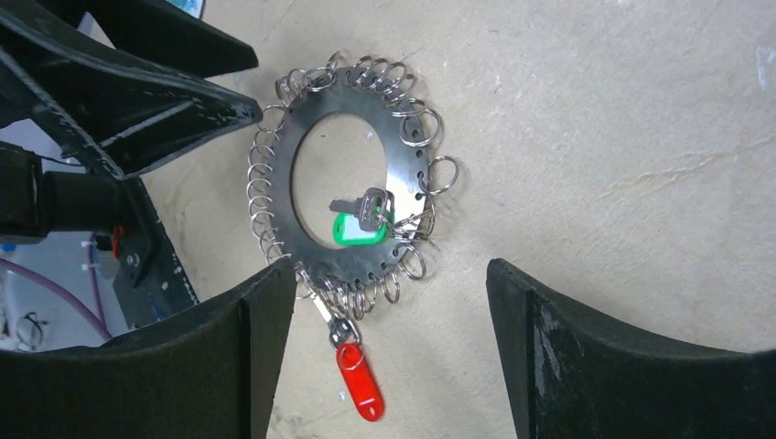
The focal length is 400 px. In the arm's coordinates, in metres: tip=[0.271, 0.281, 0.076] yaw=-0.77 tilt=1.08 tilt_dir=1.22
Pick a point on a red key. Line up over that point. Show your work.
Red key: pixel (351, 358)
Spot straight below the gripper: (469, 259)
Offset right in the image ~ -0.079 m
Offset up in the image ~ -0.062 m
Image right, in the arm's axes = (cos(yaw), sin(yaw)) = (cos(-0.77), sin(-0.77)) = (0.718, -0.696)
Image up, in the arm's axes = (-sin(yaw), cos(yaw)) = (0.696, 0.718)
Move = offset right * image right + offset up * image up = -0.079 * (0.718, -0.696) + (-0.062) * (0.696, 0.718) = (-0.100, 0.010) m
New position = tip + move = (0.271, 0.281) + (-0.100, 0.010) = (0.171, 0.291) m
Distance to move = sqrt((-0.100)**2 + 0.010**2) = 0.100 m
Lined up before moving (within 0.02 m)? 0.100 >= 0.02, so no
